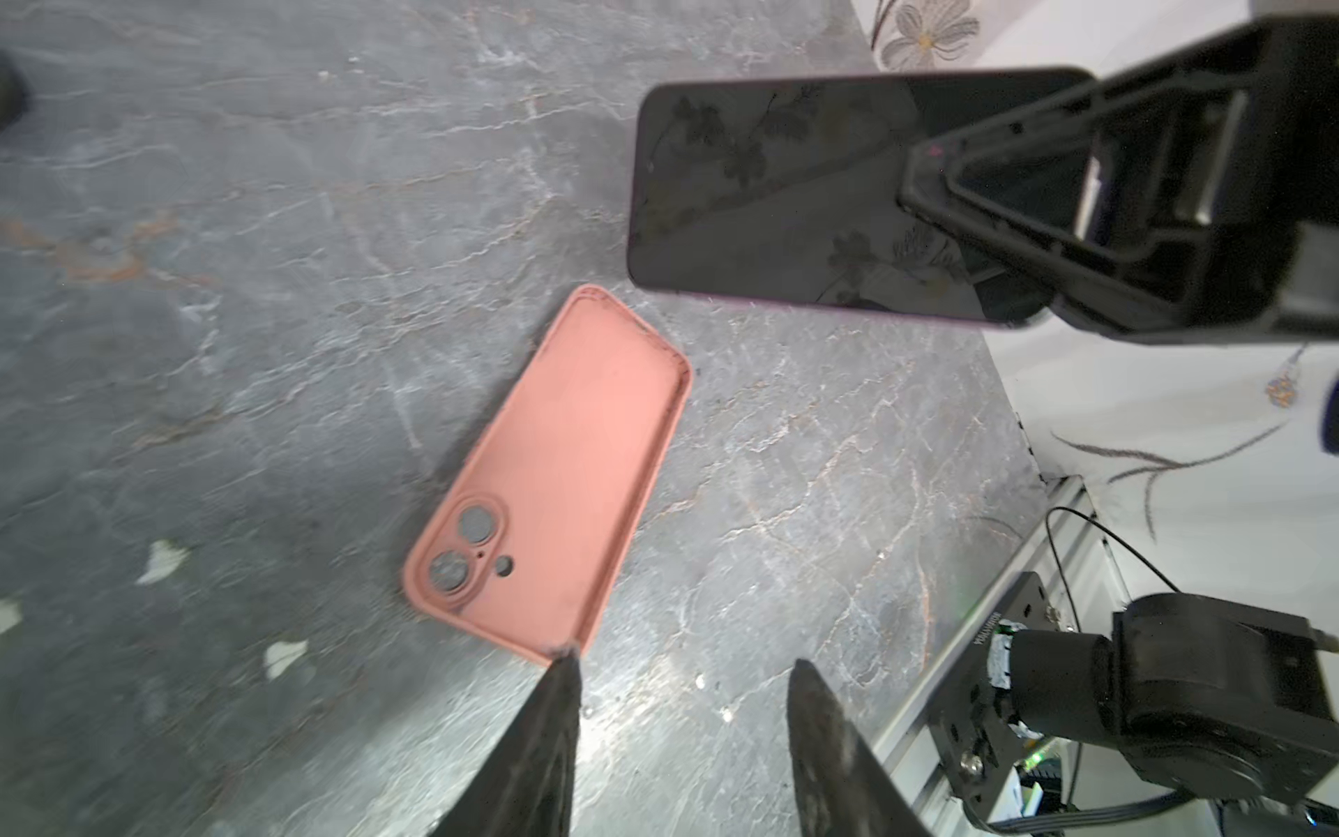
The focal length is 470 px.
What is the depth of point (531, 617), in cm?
18.4
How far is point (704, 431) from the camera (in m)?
0.26
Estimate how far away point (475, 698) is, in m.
0.17
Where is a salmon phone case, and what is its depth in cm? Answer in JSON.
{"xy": [518, 553], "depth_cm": 18.8}
